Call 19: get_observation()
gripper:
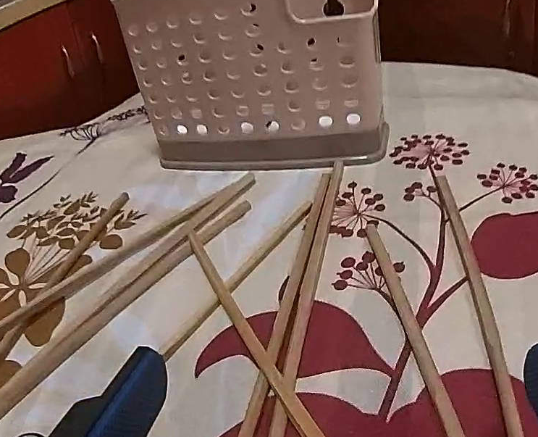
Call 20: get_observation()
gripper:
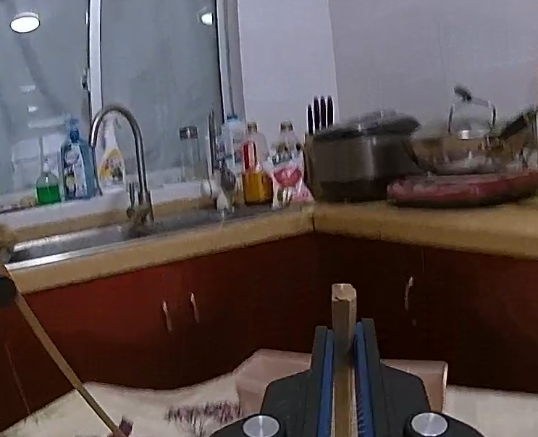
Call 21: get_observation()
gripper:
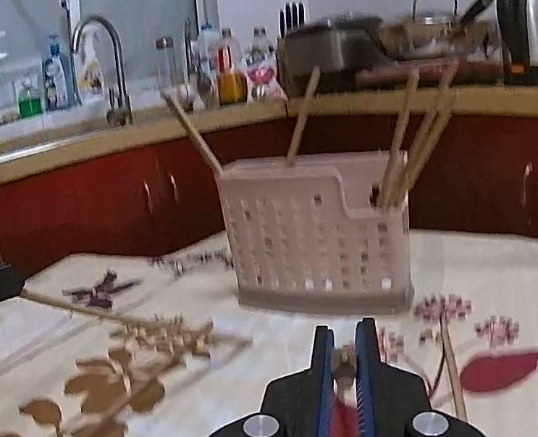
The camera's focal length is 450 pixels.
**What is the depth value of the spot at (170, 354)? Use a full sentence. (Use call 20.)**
The estimated depth of the spot at (170, 354) from the camera is 952 mm.

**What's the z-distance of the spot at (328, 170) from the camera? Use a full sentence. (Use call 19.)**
The depth of the spot at (328, 170) is 313 mm.

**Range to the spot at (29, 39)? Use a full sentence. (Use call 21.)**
The camera sees the spot at (29, 39) at a depth of 1427 mm.

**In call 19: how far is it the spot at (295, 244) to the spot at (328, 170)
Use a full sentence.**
As the crow flies, the spot at (295, 244) to the spot at (328, 170) is 80 mm.

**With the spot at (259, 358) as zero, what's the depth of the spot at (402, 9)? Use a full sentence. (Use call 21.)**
Behind the spot at (259, 358), at a greater camera distance, sits the spot at (402, 9), by 1021 mm.

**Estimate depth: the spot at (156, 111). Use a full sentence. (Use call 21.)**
The spot at (156, 111) has a depth from the camera of 1536 mm.

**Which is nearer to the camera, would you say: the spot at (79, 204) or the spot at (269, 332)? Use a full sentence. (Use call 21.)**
In the comparison between the spot at (79, 204) and the spot at (269, 332), the closer to the camera is the spot at (269, 332).

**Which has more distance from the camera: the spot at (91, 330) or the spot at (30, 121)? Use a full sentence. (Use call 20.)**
Between the spot at (91, 330) and the spot at (30, 121), the one that lies farther from the camera is the spot at (30, 121).

